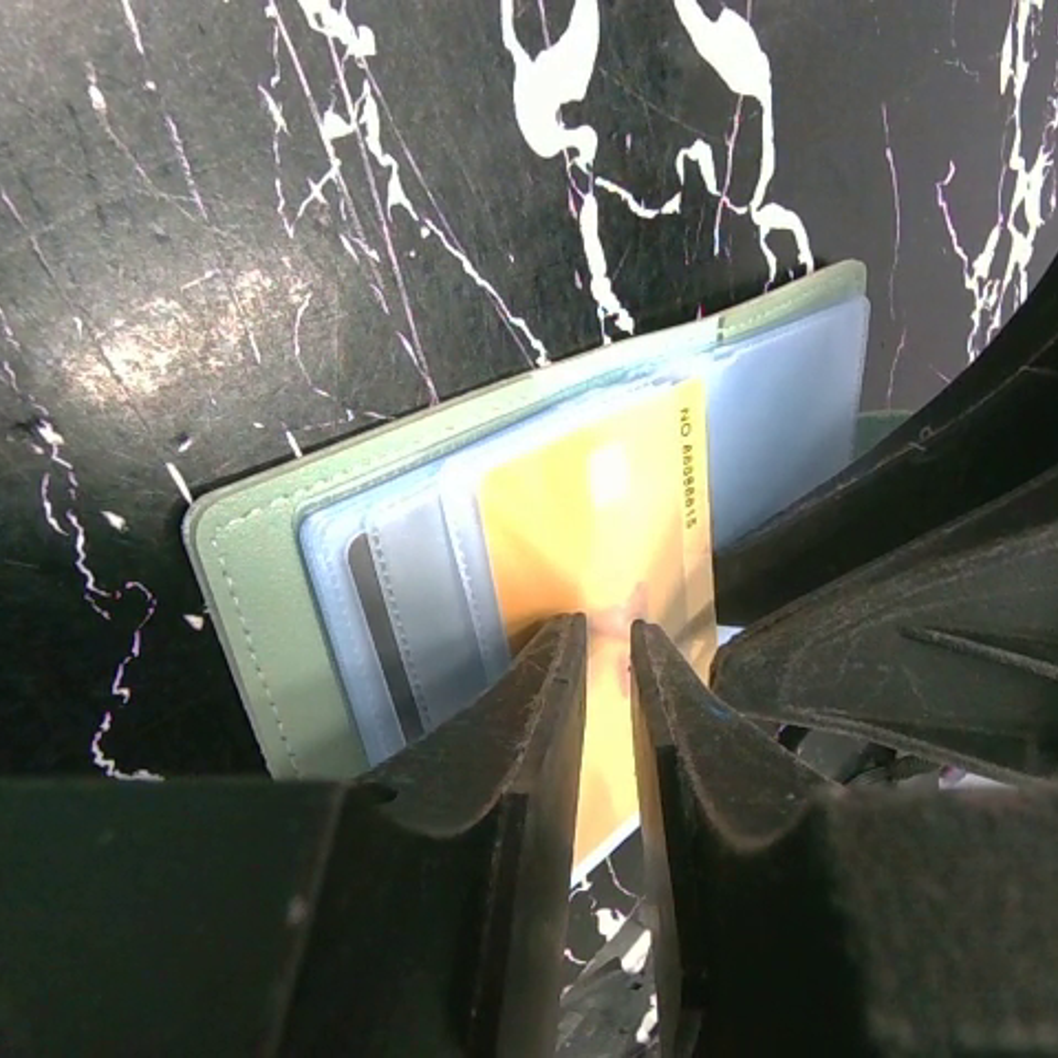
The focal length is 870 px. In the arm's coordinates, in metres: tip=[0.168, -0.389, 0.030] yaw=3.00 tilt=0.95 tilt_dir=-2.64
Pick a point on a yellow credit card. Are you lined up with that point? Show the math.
Yellow credit card: at (598, 516)
Going straight down, the gripper lands at: (539, 614)
Gap right in the picture: about 0.007 m
Gap up in the picture: about 0.019 m
Picture right, in the arm's axes = (cos(yaw), sin(yaw)) = (cos(3.00), sin(3.00)) = (-0.990, 0.141)
Picture up, in the arm's axes = (-sin(yaw), cos(yaw)) = (-0.141, -0.990)
Move = gap right * picture right + gap up * picture up = 0.007 * (-0.990, 0.141) + 0.019 * (-0.141, -0.990) = (-0.010, -0.018) m
New position = tip + move = (0.168, -0.389) + (-0.010, -0.018) = (0.158, -0.407) m
Distance to move = sqrt((-0.010)^2 + (-0.018)^2) = 0.021 m
Lined up (within 0.02 m)? 0.021 >= 0.02, so no
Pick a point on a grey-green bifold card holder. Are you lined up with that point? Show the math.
Grey-green bifold card holder: at (338, 560)
Going straight down, the gripper lands at: (539, 614)
Gap right in the picture: about -0.042 m
Gap up in the picture: about 0.024 m
Picture right, in the arm's axes = (cos(yaw), sin(yaw)) = (cos(3.00), sin(3.00)) = (-0.990, 0.141)
Picture up, in the arm's axes = (-sin(yaw), cos(yaw)) = (-0.141, -0.990)
Move = gap right * picture right + gap up * picture up = -0.042 * (-0.990, 0.141) + 0.024 * (-0.141, -0.990) = (0.038, -0.030) m
New position = tip + move = (0.168, -0.389) + (0.038, -0.030) = (0.206, -0.419) m
Distance to move = sqrt(0.038^2 + (-0.030)^2) = 0.048 m
Lined up (within 0.02 m)? 0.048 >= 0.02, so no
